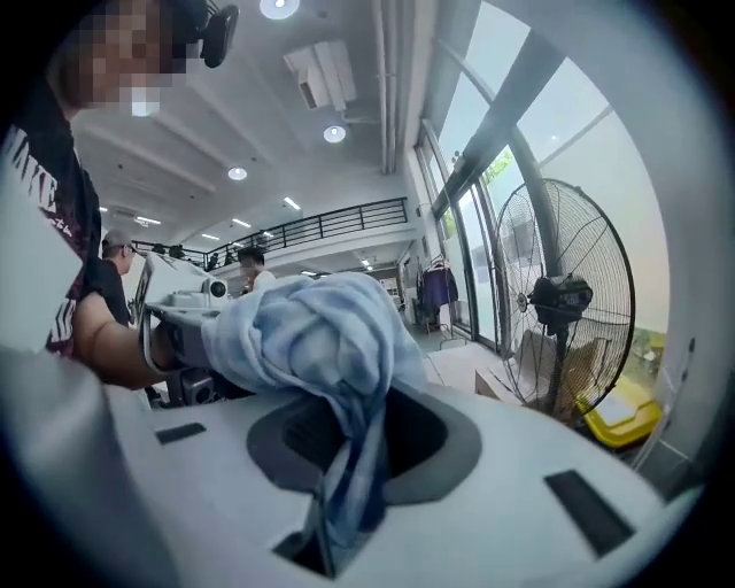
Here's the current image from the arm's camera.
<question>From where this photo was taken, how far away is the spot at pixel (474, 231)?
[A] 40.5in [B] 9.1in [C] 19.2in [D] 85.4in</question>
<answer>[D] 85.4in</answer>
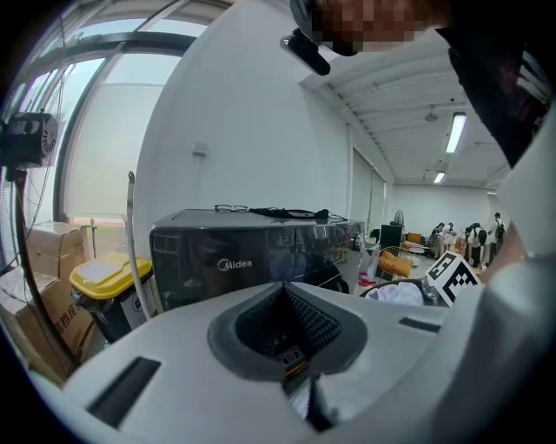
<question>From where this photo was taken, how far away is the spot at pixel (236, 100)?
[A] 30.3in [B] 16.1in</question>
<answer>[A] 30.3in</answer>
